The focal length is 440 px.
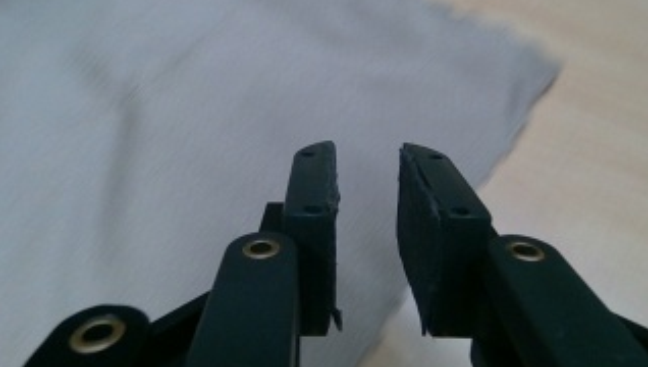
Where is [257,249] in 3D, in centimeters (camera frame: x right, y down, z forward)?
(-1.1, 1.1, 7.2)

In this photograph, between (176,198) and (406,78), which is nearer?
(176,198)

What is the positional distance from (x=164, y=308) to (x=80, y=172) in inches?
2.35

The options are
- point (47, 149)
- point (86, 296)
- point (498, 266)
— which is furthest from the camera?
point (47, 149)

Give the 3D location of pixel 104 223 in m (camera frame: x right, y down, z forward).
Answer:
(-0.071, 0.013, 0.145)

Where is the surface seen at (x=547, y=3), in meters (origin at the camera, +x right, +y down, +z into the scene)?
(0.100, -0.081, 0.194)

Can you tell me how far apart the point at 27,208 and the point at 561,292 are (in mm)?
157

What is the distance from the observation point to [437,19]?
18.9 cm

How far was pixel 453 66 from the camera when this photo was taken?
176mm

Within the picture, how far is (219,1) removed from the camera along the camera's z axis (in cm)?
19.6

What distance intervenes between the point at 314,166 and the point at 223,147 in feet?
0.249

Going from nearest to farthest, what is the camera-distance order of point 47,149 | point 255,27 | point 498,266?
point 498,266, point 47,149, point 255,27

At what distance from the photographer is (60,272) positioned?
137 millimetres

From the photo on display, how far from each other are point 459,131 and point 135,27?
0.142 metres

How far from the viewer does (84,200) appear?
149mm

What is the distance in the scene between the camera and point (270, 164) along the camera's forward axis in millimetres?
155

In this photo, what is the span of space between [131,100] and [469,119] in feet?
0.421

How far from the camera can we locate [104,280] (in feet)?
0.446

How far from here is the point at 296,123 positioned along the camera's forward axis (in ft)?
0.535

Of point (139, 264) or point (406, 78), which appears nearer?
point (139, 264)

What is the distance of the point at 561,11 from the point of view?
191 mm

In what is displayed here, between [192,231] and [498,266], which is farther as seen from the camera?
[192,231]

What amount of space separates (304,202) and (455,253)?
0.088 ft
